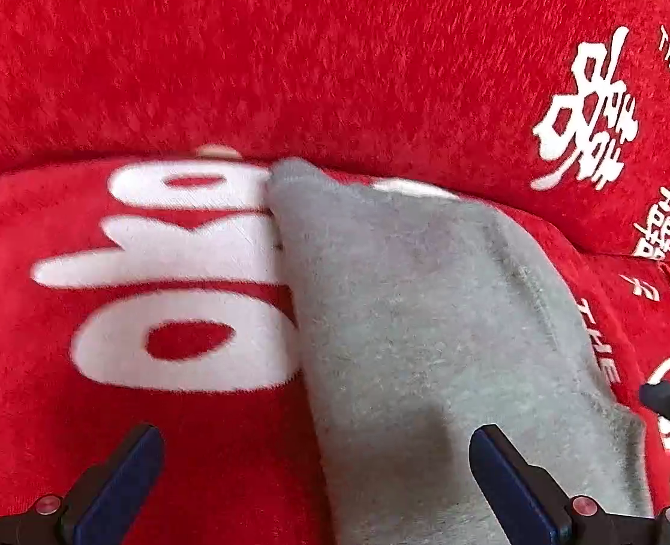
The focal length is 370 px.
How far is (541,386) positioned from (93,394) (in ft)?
0.72

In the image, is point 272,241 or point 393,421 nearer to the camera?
point 393,421

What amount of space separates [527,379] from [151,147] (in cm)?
28.3

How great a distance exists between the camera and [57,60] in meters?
0.15

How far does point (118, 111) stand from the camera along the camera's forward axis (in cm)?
19.8

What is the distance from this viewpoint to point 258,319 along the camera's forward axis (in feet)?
0.62

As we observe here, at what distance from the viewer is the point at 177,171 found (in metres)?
0.26

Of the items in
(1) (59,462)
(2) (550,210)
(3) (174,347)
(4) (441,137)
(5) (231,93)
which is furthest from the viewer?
(2) (550,210)

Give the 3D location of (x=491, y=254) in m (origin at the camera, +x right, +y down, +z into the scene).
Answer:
(0.100, -0.013, 0.221)

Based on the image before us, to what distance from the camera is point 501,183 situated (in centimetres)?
33.1

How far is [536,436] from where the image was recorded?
142 mm

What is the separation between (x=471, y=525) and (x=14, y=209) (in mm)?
321

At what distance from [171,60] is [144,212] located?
10.1 cm

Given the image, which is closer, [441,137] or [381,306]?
[381,306]

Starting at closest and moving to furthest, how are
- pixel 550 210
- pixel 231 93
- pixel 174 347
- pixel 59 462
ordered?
pixel 59 462, pixel 174 347, pixel 231 93, pixel 550 210

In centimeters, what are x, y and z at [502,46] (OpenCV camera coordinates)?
(12.3, -16.9, 21.4)

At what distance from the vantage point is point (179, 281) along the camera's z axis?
7.53 inches

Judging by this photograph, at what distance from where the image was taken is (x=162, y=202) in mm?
230

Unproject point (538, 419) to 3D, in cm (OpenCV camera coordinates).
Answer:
(10.0, 6.8, 14.9)

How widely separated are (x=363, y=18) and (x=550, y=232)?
0.33 meters

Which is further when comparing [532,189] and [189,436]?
[532,189]

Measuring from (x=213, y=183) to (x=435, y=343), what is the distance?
0.19 meters

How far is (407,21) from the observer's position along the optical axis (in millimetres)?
194
